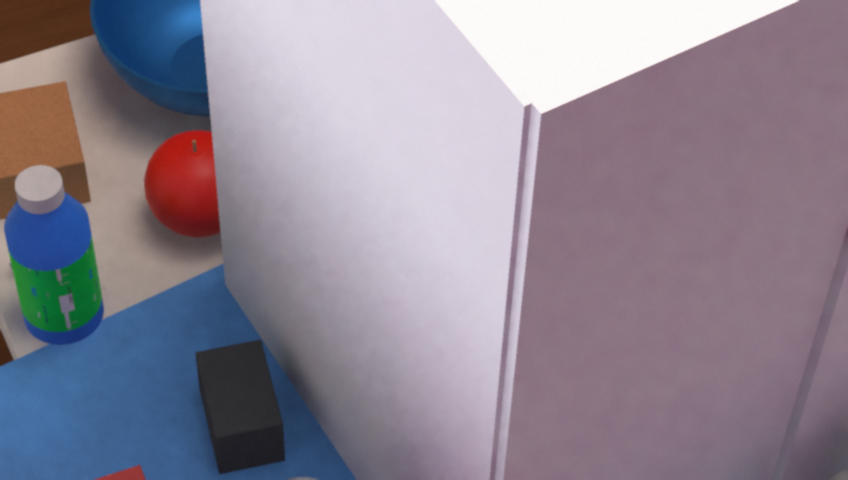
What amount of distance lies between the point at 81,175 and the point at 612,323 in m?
0.544

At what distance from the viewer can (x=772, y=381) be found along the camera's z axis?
1.160m

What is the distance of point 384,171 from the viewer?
1.022 metres

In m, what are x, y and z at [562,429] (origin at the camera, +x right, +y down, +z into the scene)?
(0.073, 0.100, 1.057)

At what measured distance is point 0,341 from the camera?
189.8 centimetres

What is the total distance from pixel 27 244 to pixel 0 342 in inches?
25.07

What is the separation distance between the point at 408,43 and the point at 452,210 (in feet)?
0.286

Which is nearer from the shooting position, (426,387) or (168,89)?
(426,387)

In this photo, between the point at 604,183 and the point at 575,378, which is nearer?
the point at 604,183

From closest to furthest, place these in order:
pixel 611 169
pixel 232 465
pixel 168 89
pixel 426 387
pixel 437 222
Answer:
pixel 611 169 → pixel 437 222 → pixel 426 387 → pixel 232 465 → pixel 168 89

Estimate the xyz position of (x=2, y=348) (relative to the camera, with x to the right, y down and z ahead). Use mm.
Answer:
(-403, 104, 1907)

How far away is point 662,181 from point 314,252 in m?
0.311

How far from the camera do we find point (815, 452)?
49.61 inches

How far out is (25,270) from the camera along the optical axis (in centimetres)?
130.5

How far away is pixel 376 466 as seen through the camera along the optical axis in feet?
4.100

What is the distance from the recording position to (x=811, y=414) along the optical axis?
1211 mm

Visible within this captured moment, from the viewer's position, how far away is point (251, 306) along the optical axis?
1.361 m
